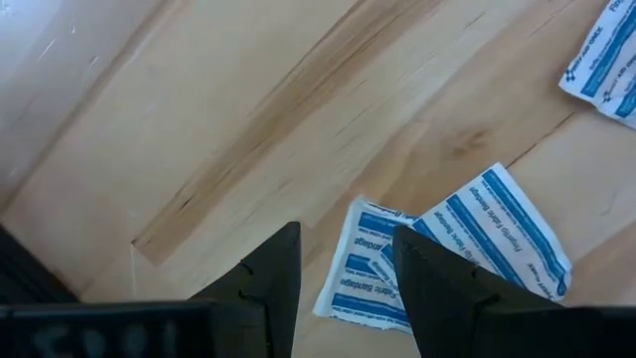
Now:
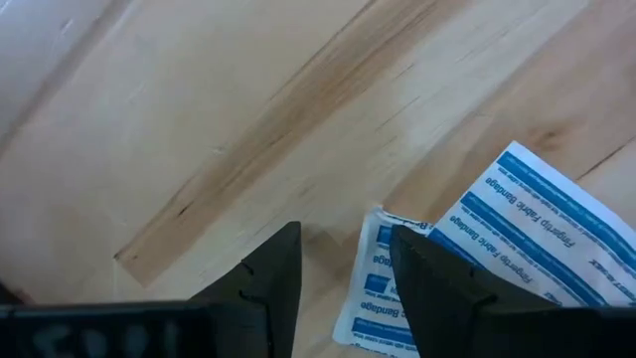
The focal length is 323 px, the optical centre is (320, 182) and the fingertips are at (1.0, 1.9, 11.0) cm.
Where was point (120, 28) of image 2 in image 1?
[136, 58]
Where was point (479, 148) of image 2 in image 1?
[420, 149]
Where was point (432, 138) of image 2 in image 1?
[381, 141]
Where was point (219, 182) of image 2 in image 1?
[213, 180]
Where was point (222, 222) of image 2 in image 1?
[217, 211]
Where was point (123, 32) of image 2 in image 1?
[137, 65]
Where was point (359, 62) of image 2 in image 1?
[320, 82]
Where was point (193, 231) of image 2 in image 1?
[194, 219]
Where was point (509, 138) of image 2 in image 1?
[442, 140]
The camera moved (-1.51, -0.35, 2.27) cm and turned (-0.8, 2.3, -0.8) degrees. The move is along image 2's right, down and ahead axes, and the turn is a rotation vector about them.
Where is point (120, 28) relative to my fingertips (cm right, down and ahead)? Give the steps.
Match in image 1: (136, 58)
Lens distortion: small
Corrected for the turn = (136, 58) rotated by (0.8, -2.3, 0.8) degrees = (119, 47)
Parallax in y = 47 - 28 = 19 px
Pixels from centre = 47 - 182 = -135 px
Depth = (focal length * move down - pixels from centre * move ahead) / parallax = (323 * (-0.35) - (-135) * 2.27) / 19 = (-113.05 - (-306.45)) / 19 = 193.4 / 19 = 10.2 cm
Right of the camera = (x - centre x) * depth / focal length = (120 - 320) * 10.2 / 323 = -6.3 cm
Down from the camera = (y - centre y) * depth / focal length = (28 - 182) * 10.2 / 323 = -4.9 cm
From the fingertips = (right, down, depth) - fingertips = (-6.3, -4.9, 10.2) - (1.0, 1.9, 11.0) = (-7.3, -6.8, -0.8) cm
Would the fingertips close on that exact spot? no
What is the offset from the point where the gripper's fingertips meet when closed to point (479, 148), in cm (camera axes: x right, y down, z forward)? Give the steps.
Match in image 1: (420, 149)
Lens distortion: small
Corrected for the turn = (420, 149) rotated by (0.8, -2.3, 0.8) degrees = (407, 146)
Parallax in x = 407 - 479 = -72 px
Pixels from centre = 407 - 320 = 87 px
Depth = (focal length * move right - pixels from centre * move ahead) / parallax = (323 * (-1.51) - 87 * 2.27) / (-72) = (-487.73 - 197.49) / (-72) = -685.22 / (-72) = 9.5 cm
Right of the camera = (x - centre x) * depth / focal length = (479 - 320) * 9.5 / 323 = 4.7 cm
Down from the camera = (y - centre y) * depth / focal length = (148 - 182) * 9.5 / 323 = -1.0 cm
From the fingertips = (right, down, depth) - fingertips = (4.7, -1.0, 9.5) - (1.0, 1.9, 11.0) = (3.7, -2.9, -1.5) cm
Would the fingertips close on that exact spot? no
